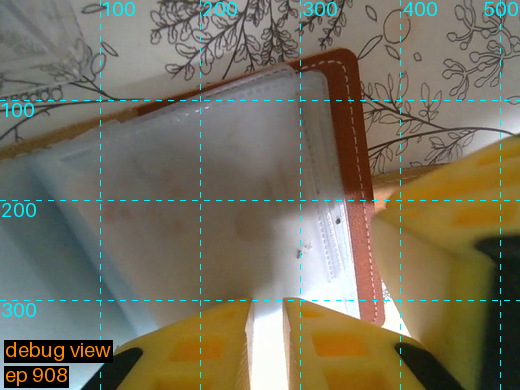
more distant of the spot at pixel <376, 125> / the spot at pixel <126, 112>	The spot at pixel <376, 125>
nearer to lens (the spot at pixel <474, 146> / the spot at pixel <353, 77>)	The spot at pixel <353, 77>
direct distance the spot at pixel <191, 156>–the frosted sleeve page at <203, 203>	1.3cm
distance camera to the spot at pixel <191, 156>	7.9cm
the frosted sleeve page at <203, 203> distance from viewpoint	8.3cm
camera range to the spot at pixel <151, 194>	7.9cm
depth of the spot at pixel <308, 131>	8.8cm
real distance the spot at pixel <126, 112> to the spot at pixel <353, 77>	6.1cm
